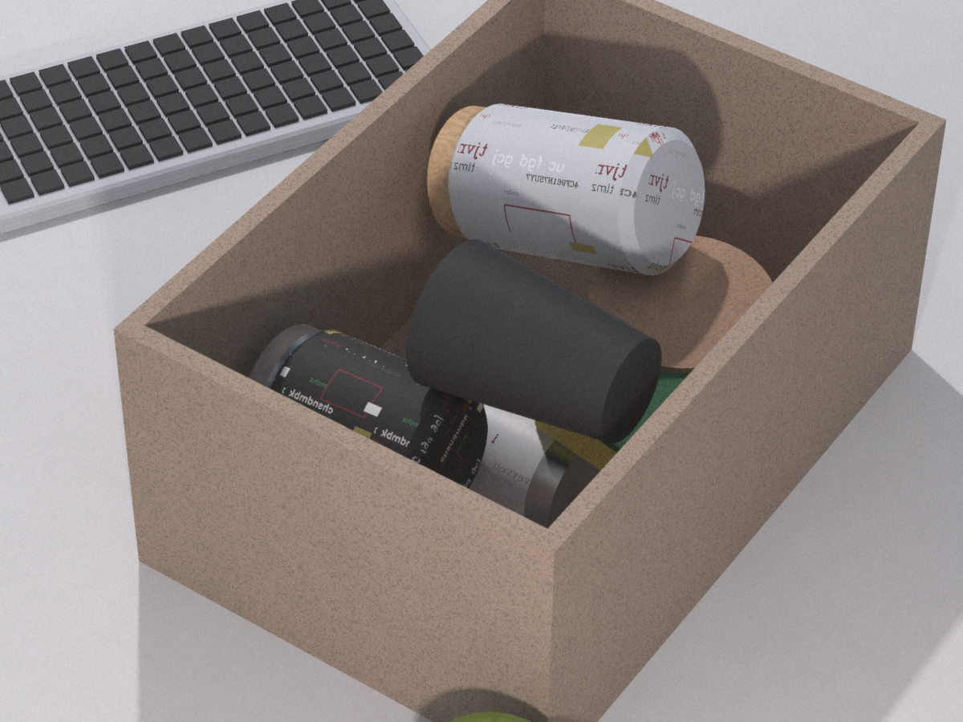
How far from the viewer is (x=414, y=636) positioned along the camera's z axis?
1450 mm

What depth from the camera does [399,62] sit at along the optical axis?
1.848 m

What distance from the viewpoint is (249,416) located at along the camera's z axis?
142.0 cm

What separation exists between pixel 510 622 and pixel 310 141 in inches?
19.84

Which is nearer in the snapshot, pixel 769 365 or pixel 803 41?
pixel 769 365

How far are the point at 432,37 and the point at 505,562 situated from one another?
1.989ft

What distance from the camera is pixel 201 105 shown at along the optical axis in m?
1.816

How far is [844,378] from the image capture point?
1.601 m

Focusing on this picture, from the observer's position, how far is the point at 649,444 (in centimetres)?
139.1

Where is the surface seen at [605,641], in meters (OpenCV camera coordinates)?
(0.061, 0.138, 1.448)

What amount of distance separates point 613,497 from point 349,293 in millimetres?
296

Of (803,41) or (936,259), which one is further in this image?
(803,41)

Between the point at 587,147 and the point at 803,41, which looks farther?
the point at 803,41

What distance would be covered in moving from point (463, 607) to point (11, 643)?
26.1 cm

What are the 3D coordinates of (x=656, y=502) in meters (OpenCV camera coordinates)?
(0.085, 0.069, 1.428)

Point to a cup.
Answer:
(529, 346)

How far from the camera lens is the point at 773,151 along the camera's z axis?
164.1cm

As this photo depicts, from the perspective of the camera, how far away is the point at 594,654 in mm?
1442

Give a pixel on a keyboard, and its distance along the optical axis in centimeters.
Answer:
(193, 102), 181.5 centimeters
